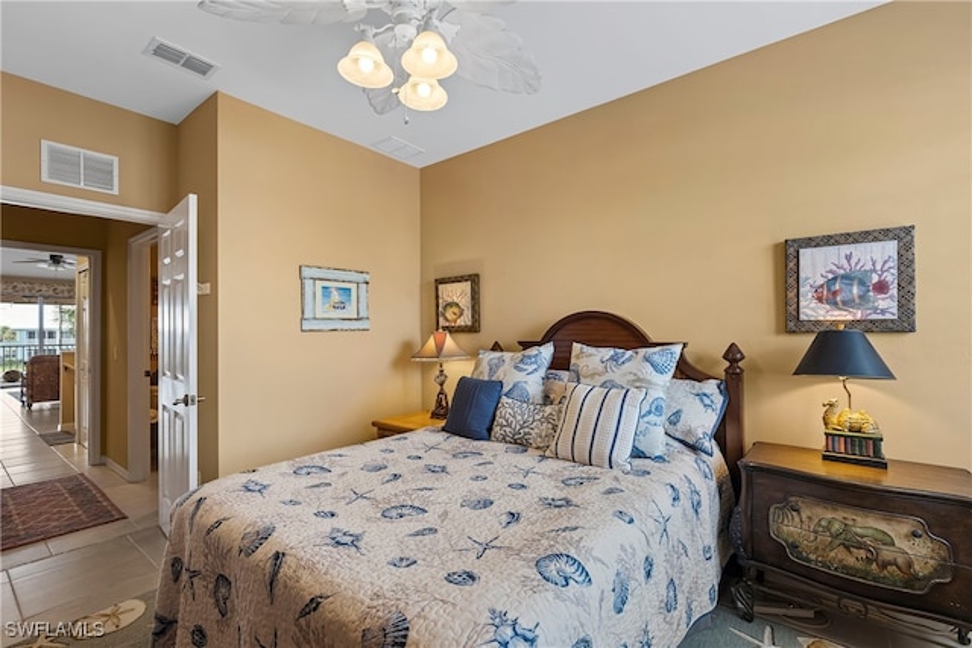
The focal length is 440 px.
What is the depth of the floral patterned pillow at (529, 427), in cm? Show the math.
Opposite edges: (494, 417), (556, 429)
Physical size ≈ 34.1 cm
Apparent size = sqrt((556 - 494)^2 + (429 - 417)^2) = 63 px
Depth = focal length * physical size / apparent size = 440 * 34.1 / 63 = 238.2 cm
